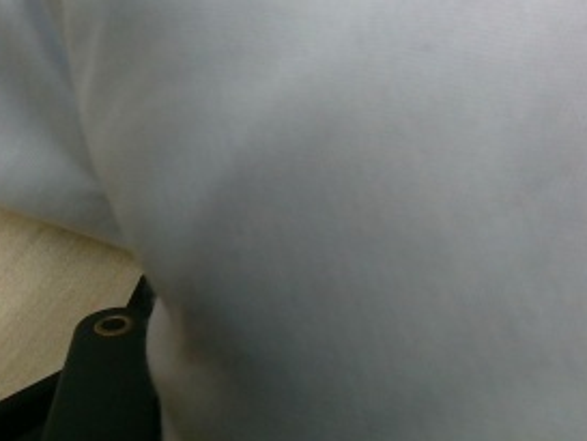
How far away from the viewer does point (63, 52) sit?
0.291 ft

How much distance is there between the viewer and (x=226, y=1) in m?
0.061

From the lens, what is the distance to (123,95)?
67mm

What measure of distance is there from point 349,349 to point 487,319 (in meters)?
0.015

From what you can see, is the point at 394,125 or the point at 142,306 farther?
the point at 142,306

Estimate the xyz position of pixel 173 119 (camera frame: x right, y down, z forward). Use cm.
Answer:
(-1.6, -1.4, 6.2)

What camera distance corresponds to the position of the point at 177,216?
61mm

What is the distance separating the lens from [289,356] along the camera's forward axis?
0.055 metres

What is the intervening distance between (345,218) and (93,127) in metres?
0.045

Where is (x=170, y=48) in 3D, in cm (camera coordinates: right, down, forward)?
(-1.7, -2.4, 6.2)

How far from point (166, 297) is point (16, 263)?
5.8 cm

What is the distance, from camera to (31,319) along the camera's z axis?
0.325 ft

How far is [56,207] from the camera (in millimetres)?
96

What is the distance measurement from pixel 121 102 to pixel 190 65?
0.014 meters

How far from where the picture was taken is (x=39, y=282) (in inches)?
3.98

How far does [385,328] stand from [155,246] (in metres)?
0.032

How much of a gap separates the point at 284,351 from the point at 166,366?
2.0 centimetres

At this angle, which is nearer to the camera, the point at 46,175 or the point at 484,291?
the point at 484,291

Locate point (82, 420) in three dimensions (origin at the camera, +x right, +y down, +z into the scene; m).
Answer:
(-0.028, 0.026, 0.059)

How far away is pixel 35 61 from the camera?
0.296 ft

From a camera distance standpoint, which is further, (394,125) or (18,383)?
(18,383)
